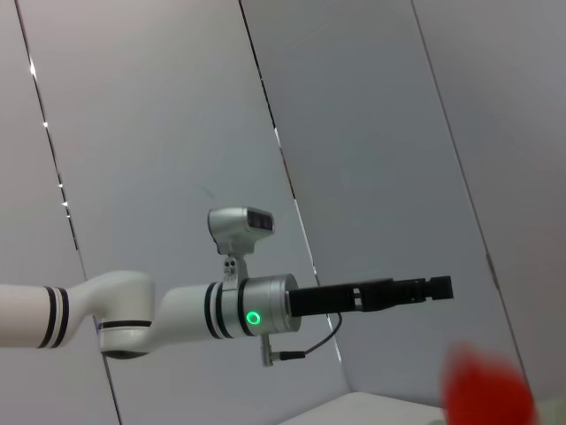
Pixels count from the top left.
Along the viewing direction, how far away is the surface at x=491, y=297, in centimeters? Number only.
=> 70.3
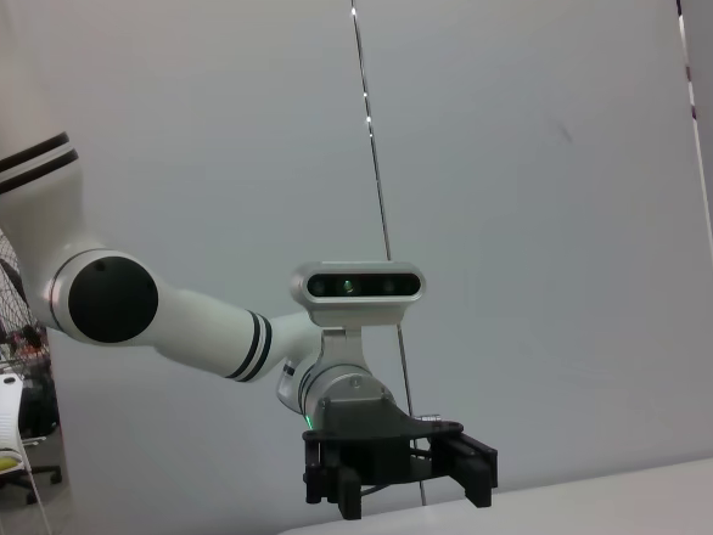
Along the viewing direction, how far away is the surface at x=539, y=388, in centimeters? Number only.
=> 91.2
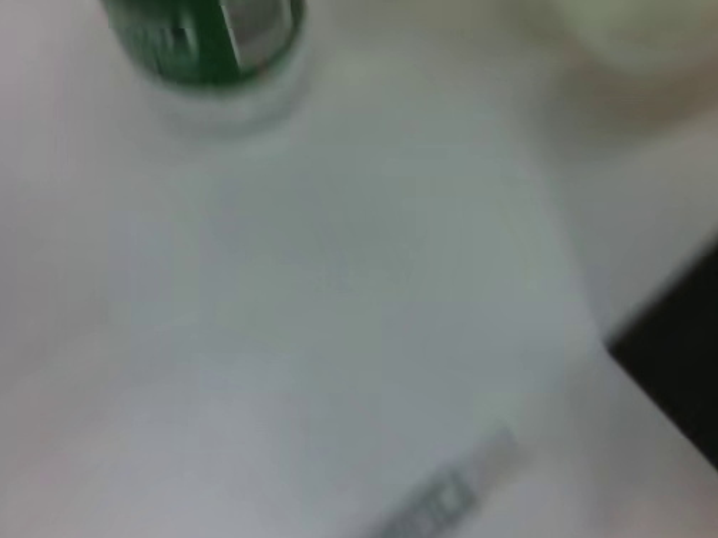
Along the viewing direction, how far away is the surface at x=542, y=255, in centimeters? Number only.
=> 27.5
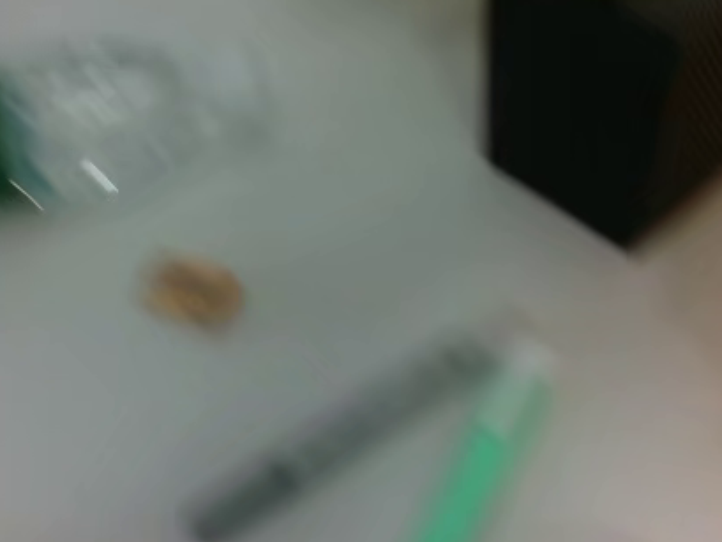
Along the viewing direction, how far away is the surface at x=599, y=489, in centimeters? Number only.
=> 34.6
